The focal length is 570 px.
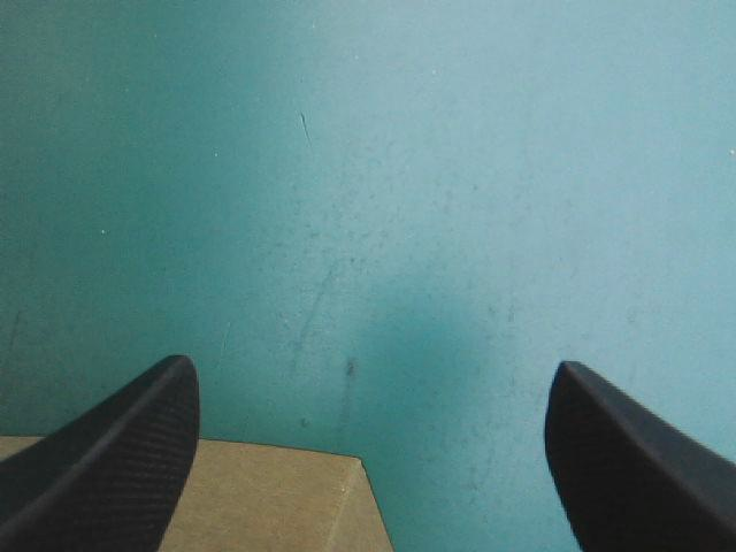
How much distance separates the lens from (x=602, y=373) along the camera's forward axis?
29.6 centimetres

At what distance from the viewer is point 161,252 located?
12.73 inches

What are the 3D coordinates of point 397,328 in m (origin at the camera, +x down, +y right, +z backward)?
(0.043, 0.017, -0.307)

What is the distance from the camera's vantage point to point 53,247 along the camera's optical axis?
1.080 ft

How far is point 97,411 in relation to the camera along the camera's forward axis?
0.094 m

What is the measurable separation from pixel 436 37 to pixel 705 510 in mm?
296

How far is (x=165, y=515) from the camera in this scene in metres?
0.106

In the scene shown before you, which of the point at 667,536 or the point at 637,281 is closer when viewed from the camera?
the point at 667,536

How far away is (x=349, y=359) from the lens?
1.009ft

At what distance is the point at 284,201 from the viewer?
32.0cm

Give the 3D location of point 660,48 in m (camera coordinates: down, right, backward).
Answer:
(-0.109, 0.160, -0.313)

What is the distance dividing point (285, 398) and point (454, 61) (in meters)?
0.209

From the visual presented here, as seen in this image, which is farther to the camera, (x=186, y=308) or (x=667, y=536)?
(x=186, y=308)

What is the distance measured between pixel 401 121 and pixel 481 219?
71 millimetres

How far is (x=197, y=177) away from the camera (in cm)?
32.7

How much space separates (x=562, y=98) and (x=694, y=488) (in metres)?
0.272

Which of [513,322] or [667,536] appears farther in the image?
[513,322]

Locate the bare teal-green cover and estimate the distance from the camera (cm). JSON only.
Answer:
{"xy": [403, 173], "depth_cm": 31.6}
